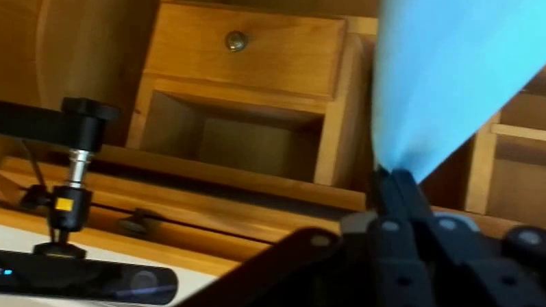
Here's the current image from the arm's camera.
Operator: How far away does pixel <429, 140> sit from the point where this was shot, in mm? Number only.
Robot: 155
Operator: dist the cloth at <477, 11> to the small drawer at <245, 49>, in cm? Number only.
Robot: 37.9
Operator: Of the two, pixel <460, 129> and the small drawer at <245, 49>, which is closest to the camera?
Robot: pixel <460, 129>
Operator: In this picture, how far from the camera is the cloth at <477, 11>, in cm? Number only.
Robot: 14.0
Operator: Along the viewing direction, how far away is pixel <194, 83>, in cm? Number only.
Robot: 52.8
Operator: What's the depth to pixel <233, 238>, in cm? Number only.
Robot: 46.2
